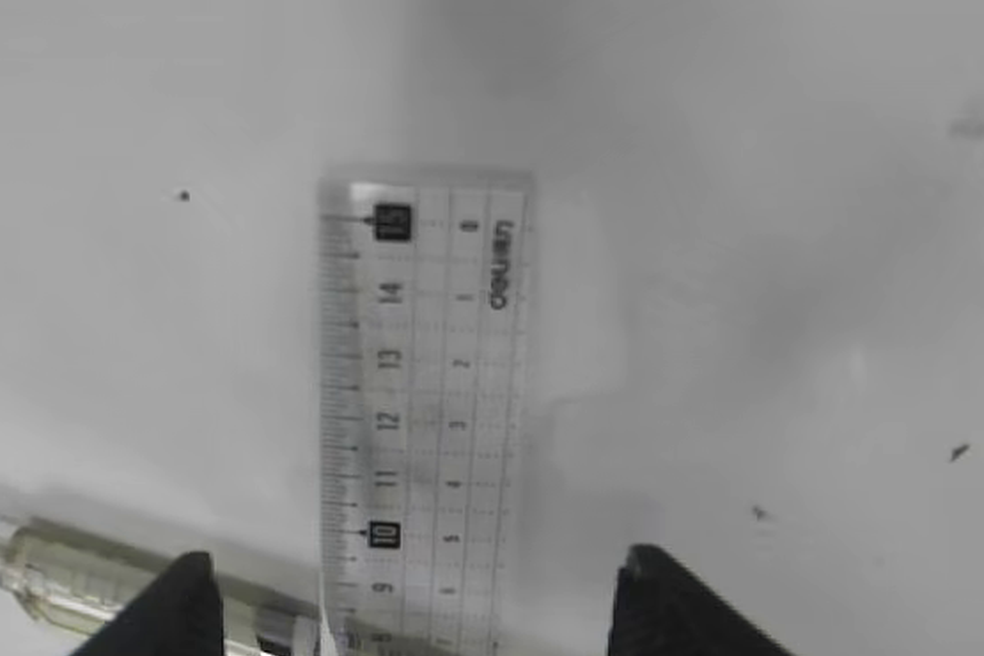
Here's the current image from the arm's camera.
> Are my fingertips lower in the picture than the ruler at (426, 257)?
Yes.
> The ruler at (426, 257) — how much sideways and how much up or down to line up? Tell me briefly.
0.1 inches right and 1.6 inches up, roughly.
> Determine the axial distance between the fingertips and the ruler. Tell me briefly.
Still 0.8 inches.
